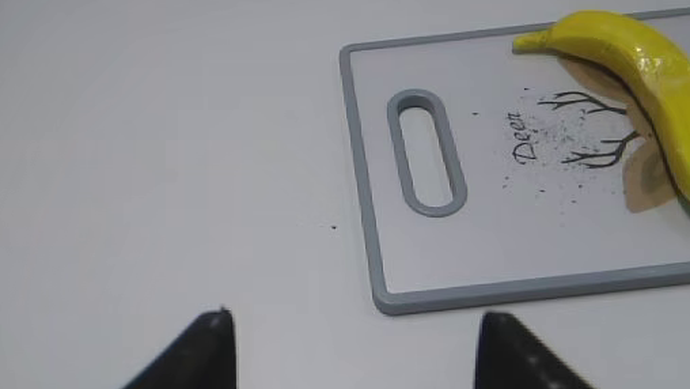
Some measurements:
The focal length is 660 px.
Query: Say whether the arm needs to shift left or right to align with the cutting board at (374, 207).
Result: right
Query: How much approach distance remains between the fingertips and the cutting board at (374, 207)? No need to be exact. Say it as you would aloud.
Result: two hundred eighty-seven millimetres
